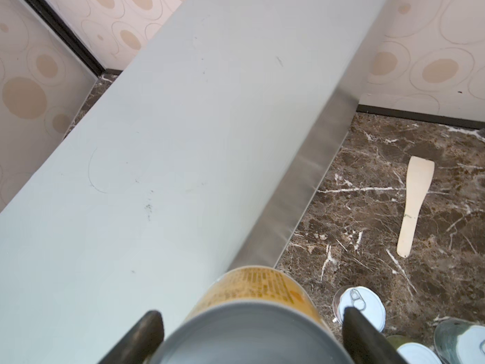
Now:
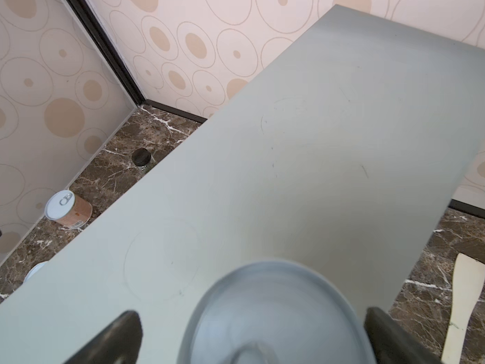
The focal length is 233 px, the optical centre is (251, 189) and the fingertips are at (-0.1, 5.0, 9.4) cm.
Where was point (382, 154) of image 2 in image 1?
[294, 46]
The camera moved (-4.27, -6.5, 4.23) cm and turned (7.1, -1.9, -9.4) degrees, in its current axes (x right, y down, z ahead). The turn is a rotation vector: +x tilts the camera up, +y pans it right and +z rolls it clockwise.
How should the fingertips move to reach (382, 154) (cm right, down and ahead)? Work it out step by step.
Same point in image 1: (294, 46)
Lens distortion: small
Corrected for the turn = (294, 46) rotated by (-7.1, 1.9, 9.4) degrees = (318, 91)
Parallax in x = 318 - 382 = -64 px
Pixels from centre = 318 - 251 = 67 px
Depth = (focal length · move right - pixels from centre · move ahead) / parallax = (233 · (-4.27) - 67 · 4.23) / (-64) = (-994.91 - 283.41) / (-64) = -1278.32 / (-64) = 20.0 cm
Right of the camera ≈ 11.2 cm
Down from the camera ≈ -2.8 cm
Offset = (right, down, depth) - fingertips = (11.2, -2.8, 20.0) - (-0.1, 5.0, 9.4) = (11.3, -7.8, 10.6) cm
Between the fingers? no
